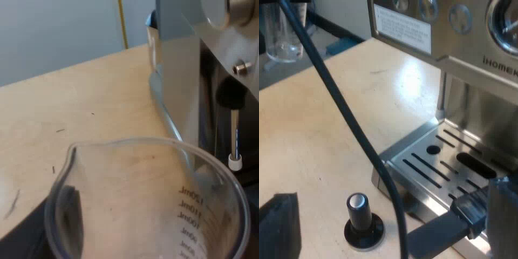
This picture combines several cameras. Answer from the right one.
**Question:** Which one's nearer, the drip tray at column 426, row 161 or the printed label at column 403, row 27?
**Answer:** printed label

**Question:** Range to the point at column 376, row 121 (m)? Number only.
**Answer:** 0.575

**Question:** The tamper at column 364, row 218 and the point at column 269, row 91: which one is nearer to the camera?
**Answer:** tamper at column 364, row 218

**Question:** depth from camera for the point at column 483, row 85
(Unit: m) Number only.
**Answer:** 0.238

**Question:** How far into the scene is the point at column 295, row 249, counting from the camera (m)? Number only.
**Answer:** 0.101

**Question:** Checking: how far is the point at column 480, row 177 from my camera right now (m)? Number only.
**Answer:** 0.399

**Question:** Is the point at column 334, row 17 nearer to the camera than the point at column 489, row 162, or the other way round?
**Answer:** point at column 489, row 162

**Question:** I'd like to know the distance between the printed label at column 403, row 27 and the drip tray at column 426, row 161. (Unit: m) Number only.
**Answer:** 0.198

